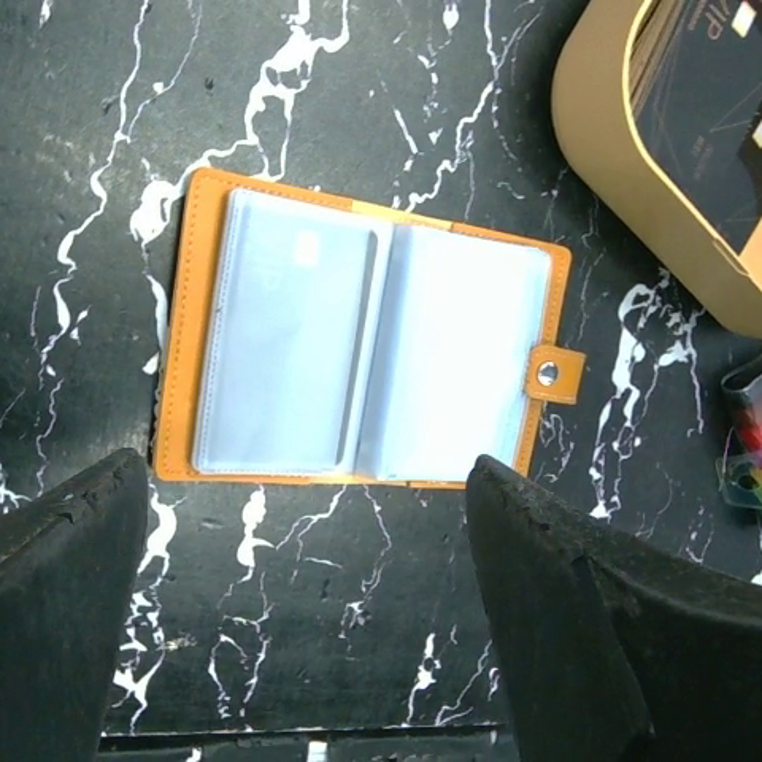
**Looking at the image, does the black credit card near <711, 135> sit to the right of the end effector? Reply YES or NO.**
YES

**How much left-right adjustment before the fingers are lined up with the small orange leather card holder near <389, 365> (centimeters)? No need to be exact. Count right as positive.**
+3

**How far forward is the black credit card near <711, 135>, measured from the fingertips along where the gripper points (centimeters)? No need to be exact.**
17

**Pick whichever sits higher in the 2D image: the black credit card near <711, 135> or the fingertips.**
the black credit card near <711, 135>

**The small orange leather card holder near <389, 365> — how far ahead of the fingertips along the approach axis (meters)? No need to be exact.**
0.09

